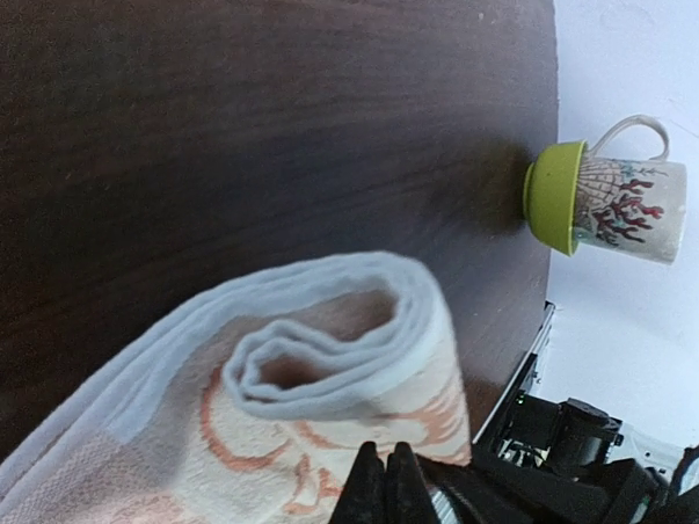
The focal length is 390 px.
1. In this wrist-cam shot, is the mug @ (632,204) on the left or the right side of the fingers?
Right
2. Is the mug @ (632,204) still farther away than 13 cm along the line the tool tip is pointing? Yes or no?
Yes
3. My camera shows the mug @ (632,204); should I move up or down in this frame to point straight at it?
Up
